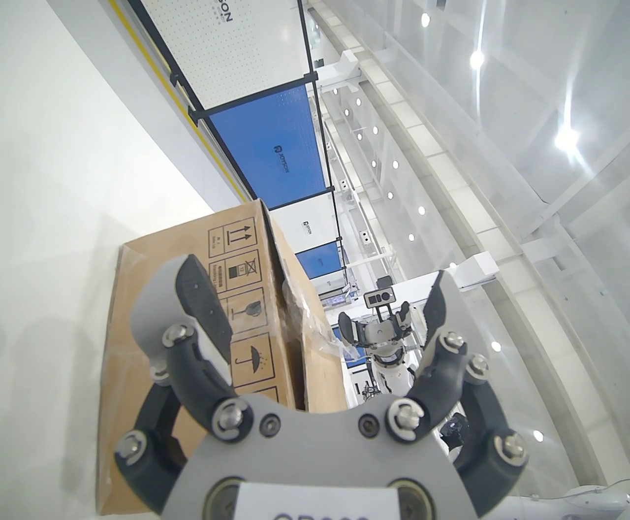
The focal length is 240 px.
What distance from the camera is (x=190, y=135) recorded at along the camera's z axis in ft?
6.349

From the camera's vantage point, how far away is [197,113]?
2.037 meters

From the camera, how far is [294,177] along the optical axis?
2.937m

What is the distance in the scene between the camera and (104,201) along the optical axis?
23.8 cm

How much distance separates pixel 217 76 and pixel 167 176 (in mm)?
2088

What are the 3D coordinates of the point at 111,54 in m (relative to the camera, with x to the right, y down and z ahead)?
(-1.166, -1.136, 1.171)

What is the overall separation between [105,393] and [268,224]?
0.625 ft

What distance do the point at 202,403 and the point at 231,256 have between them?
0.150m

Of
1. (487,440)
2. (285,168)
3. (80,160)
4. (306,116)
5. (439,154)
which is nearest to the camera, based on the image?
(487,440)

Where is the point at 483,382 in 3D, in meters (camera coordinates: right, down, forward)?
(0.053, 0.040, 0.074)

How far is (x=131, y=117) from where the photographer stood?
0.314m

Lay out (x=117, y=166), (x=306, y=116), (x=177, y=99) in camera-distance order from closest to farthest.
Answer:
(x=117, y=166)
(x=177, y=99)
(x=306, y=116)

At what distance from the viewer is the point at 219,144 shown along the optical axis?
2364mm

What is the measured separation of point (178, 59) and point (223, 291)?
93.30 inches

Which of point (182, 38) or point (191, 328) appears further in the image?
point (182, 38)

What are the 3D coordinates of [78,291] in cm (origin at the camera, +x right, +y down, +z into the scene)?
(-20.7, 2.7, 18.8)

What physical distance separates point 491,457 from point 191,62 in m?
2.513

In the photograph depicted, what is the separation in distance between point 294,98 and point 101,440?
2556 mm

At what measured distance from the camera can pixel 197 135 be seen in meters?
2.068

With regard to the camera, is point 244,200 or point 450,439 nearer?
point 450,439

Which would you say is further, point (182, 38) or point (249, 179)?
point (249, 179)

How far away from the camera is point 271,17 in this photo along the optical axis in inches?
62.88

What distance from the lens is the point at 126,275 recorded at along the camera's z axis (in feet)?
0.727
